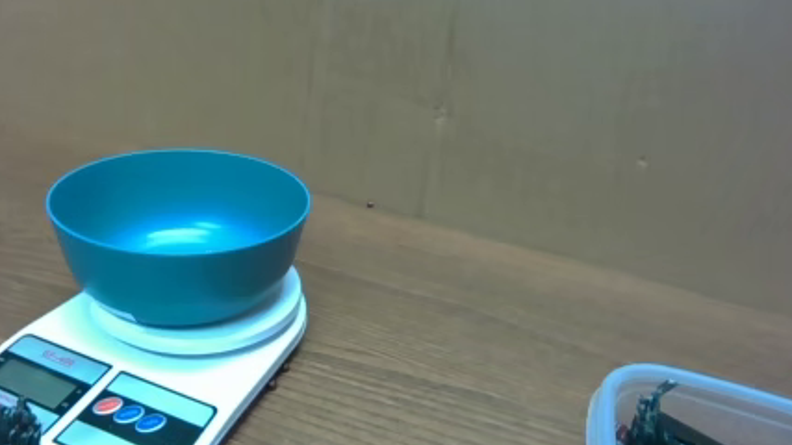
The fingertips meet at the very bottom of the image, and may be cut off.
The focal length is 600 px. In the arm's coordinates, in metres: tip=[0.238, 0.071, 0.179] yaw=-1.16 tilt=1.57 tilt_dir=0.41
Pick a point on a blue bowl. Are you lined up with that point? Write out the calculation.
Blue bowl: at (178, 234)
Where the gripper would land if lowered straight down: below the image
Gap right in the image ~ -0.106 m
Gap up in the image ~ 0.338 m
Image right, in the arm's axes = (cos(yaw), sin(yaw)) = (cos(-1.16), sin(-1.16)) = (0.399, -0.917)
Image up, in the arm's axes = (-sin(yaw), cos(yaw)) = (0.917, 0.399)
Move = gap right * image right + gap up * image up = -0.106 * (0.399, -0.917) + 0.338 * (0.917, 0.399) = (0.268, 0.232) m
New position = tip + move = (0.238, 0.071) + (0.268, 0.232) = (0.506, 0.303) m
Length of the move = sqrt(0.268**2 + 0.232**2) = 0.354 m
Lined up (within 0.02 m)? 0.354 >= 0.02, so no
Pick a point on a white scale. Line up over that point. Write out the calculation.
White scale: at (108, 406)
Where the gripper would land if lowered straight down: below the image
Gap right in the image ~ -0.107 m
Gap up in the image ~ 0.183 m
Image right, in the arm's axes = (cos(yaw), sin(yaw)) = (cos(-1.16), sin(-1.16)) = (0.399, -0.917)
Image up, in the arm's axes = (-sin(yaw), cos(yaw)) = (0.917, 0.399)
Move = gap right * image right + gap up * image up = -0.107 * (0.399, -0.917) + 0.183 * (0.917, 0.399) = (0.125, 0.171) m
New position = tip + move = (0.238, 0.071) + (0.125, 0.171) = (0.363, 0.242) m
Length of the move = sqrt(0.125**2 + 0.171**2) = 0.212 m
Already lined up (within 0.02 m)? 0.212 >= 0.02, so no
